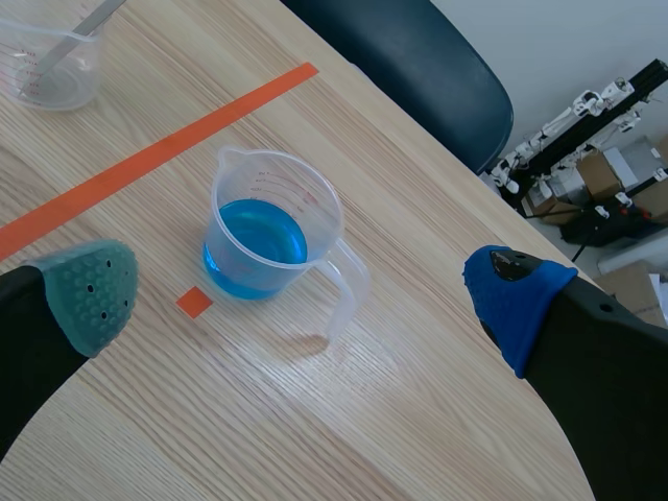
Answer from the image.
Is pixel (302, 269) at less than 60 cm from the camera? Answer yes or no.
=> yes
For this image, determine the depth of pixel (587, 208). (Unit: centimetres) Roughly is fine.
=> 226 cm
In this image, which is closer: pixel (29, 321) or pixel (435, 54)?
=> pixel (29, 321)
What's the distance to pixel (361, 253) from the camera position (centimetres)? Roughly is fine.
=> 41 cm
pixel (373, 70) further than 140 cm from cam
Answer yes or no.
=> no
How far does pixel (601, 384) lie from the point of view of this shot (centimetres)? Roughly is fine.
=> 7 cm
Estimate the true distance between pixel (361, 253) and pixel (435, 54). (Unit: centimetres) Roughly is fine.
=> 36 cm
